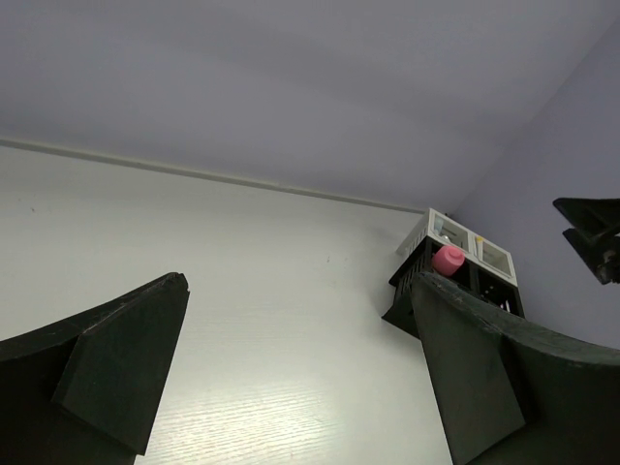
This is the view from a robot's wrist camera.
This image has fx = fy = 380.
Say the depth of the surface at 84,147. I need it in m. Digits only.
0.658
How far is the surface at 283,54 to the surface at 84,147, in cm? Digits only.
38.3
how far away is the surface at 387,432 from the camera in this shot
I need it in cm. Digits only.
49.9
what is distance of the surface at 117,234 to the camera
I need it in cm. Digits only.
54.3
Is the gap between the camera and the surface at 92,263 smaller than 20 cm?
no
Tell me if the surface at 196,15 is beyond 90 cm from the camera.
no
